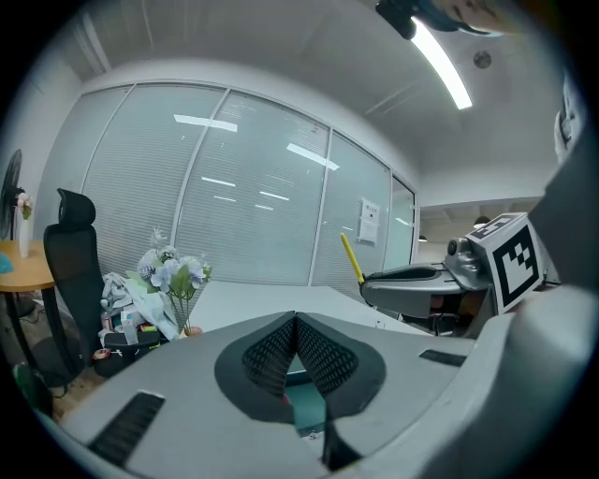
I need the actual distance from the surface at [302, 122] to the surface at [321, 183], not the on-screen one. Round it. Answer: 2 feet
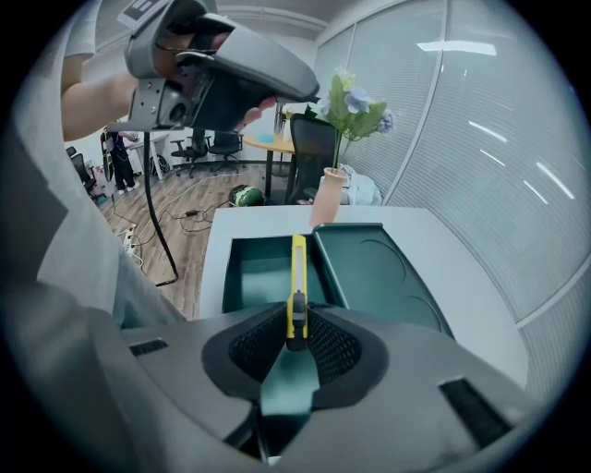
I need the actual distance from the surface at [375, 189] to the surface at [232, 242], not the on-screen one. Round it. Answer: 3 feet
